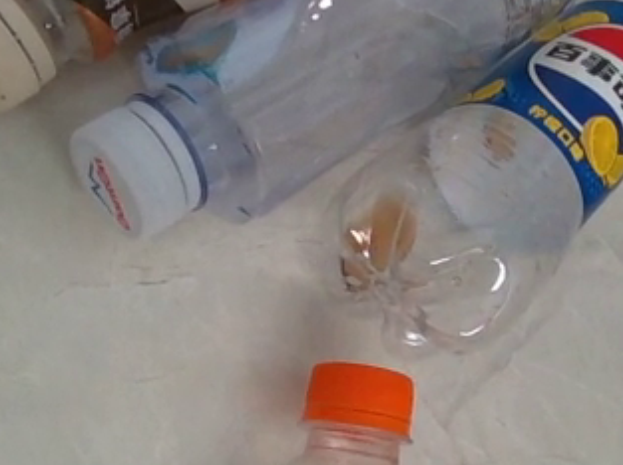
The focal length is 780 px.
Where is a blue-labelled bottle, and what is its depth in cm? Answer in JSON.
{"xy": [454, 227], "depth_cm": 21.9}
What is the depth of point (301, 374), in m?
0.24
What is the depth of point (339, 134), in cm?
21.8
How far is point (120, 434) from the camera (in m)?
0.21
